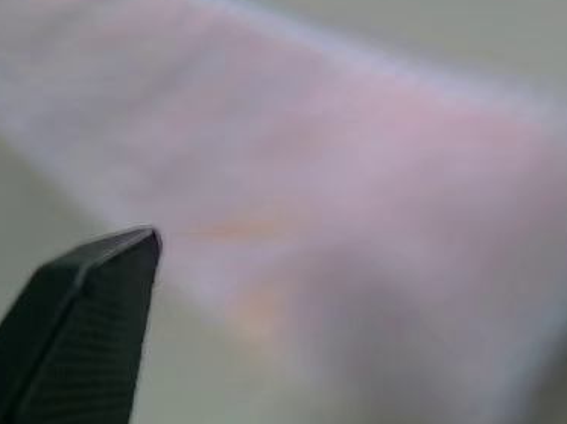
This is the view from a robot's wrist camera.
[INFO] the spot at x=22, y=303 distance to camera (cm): 6.9
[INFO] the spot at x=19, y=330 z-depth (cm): 6.5
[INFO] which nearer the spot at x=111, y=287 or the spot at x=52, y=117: spot at x=111, y=287
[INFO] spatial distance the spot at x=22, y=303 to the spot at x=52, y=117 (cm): 23.2
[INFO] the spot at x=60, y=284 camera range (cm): 7.2
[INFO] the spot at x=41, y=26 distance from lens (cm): 33.0
